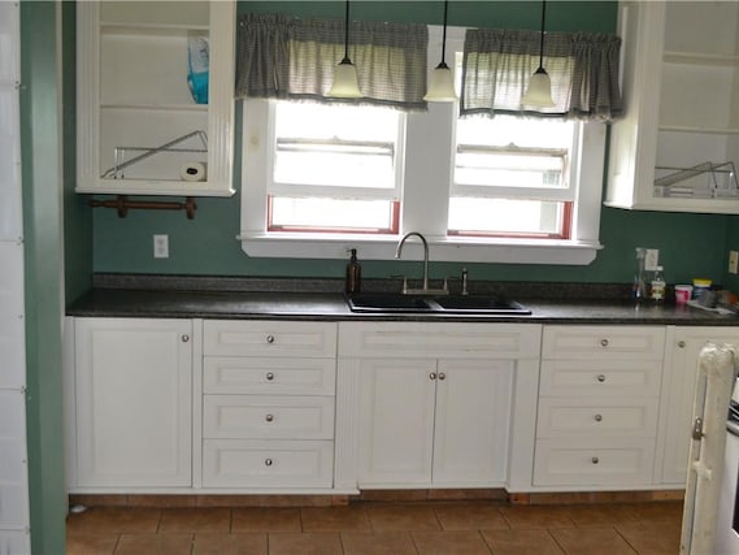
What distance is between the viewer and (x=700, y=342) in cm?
365

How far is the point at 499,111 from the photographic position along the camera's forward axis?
3.85 metres

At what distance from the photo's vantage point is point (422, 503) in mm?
3658

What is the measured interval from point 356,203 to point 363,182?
114 millimetres

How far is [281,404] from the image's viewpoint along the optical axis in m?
3.47

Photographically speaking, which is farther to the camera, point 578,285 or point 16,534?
point 578,285

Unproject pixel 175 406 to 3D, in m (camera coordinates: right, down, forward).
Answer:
(-0.78, 0.52, 3.44)

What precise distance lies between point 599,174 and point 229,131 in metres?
1.74

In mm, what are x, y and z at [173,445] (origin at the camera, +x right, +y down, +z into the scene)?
(-795, 679, 3461)

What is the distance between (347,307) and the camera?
361 centimetres

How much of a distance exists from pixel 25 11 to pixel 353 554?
215 centimetres

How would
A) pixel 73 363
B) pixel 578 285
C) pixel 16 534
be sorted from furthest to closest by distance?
1. pixel 578 285
2. pixel 73 363
3. pixel 16 534

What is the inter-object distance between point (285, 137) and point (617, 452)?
6.64 feet

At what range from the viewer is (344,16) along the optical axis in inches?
151

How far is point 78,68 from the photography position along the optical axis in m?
3.44

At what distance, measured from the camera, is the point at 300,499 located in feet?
11.8

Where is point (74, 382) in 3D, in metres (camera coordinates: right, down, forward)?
(-1.17, 0.42, 3.37)

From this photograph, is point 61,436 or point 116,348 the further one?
point 116,348

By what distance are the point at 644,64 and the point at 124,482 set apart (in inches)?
111

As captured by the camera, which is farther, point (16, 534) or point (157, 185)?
point (157, 185)

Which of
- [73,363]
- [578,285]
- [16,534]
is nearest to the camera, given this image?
[16,534]

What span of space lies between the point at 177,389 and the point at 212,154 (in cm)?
98

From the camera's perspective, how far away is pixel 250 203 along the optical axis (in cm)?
388
